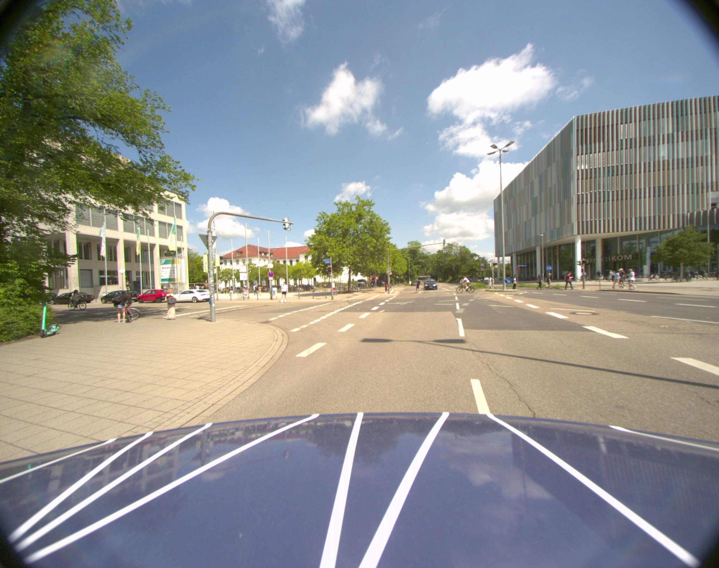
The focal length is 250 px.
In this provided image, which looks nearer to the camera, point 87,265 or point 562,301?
point 562,301

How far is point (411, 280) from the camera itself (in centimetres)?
7894

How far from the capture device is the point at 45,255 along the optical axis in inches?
502

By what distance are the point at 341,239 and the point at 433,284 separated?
54.4 feet

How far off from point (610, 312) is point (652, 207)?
49.9m

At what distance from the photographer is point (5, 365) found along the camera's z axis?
18.2 feet

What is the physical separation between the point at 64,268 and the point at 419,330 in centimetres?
1786

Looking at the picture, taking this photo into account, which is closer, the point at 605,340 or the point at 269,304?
the point at 605,340

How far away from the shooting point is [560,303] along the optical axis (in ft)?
46.9

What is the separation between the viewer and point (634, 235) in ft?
147

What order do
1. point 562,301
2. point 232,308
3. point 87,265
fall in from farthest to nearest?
point 87,265 → point 232,308 → point 562,301

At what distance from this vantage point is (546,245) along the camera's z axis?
5607 cm

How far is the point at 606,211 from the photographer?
41.9 m

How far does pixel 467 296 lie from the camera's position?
73.8ft

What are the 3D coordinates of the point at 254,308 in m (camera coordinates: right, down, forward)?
(-7.71, 1.57, 18.34)

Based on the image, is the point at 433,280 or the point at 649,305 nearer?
the point at 649,305

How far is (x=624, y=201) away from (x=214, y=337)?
60.3m

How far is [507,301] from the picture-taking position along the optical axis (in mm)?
16687

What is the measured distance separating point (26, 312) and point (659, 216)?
224ft

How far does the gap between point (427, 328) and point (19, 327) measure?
13069mm

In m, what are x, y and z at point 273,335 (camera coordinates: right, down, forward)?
(-3.05, 1.69, 8.78)

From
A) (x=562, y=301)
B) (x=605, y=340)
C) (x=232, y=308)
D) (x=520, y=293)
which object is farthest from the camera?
(x=520, y=293)

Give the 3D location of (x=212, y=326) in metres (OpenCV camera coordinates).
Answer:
(-6.63, 1.75, 11.30)
